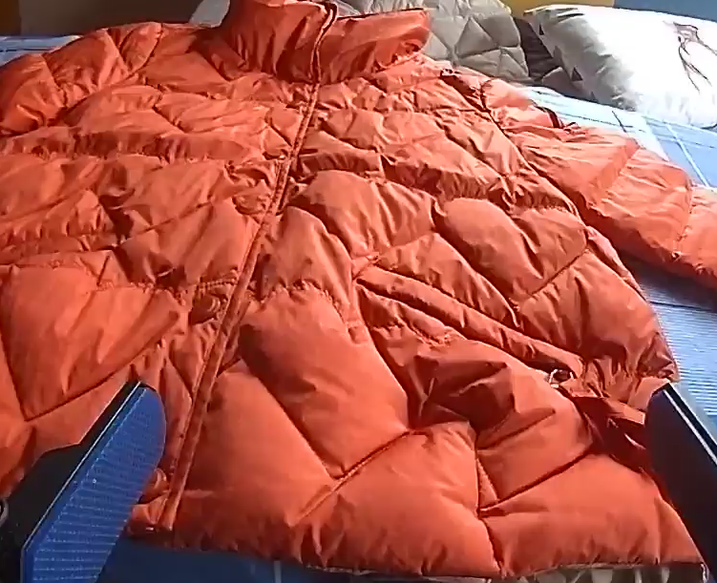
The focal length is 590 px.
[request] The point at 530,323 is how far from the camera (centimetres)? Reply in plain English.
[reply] Roughly 31.7 cm.
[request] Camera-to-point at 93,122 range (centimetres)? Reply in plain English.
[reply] Depth: 41.6 cm.
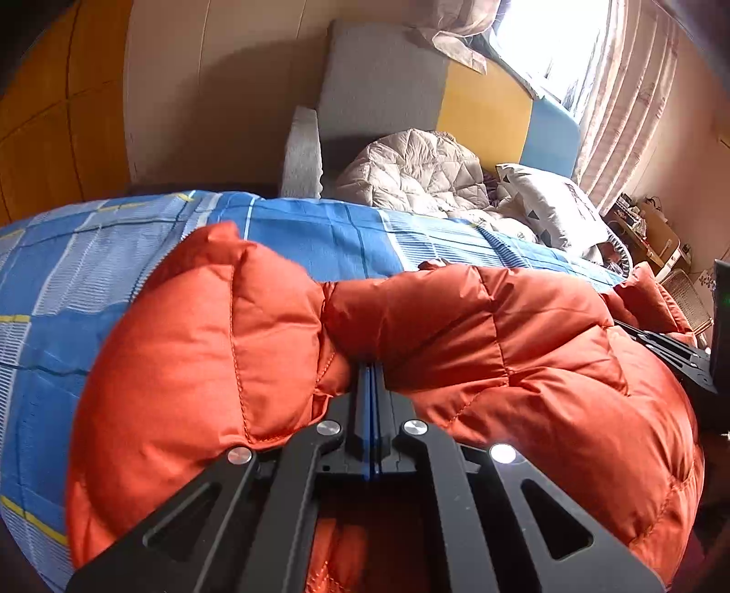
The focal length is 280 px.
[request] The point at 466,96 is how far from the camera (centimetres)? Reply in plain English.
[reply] Roughly 66.9 cm.
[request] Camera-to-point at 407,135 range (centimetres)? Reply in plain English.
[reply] Depth: 58.8 cm.
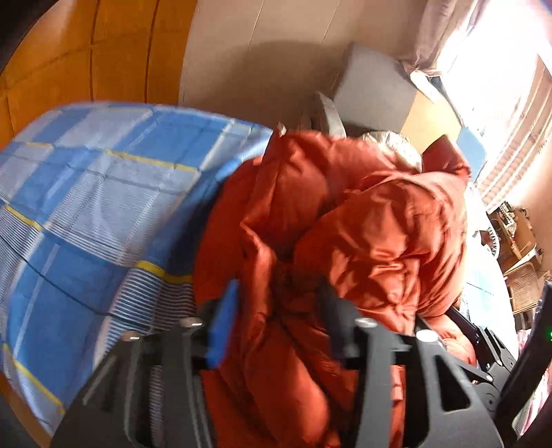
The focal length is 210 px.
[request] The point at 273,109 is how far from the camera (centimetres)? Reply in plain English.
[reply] Roughly 111.6 cm.
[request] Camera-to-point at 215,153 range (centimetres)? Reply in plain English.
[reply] Depth: 28.6 cm.
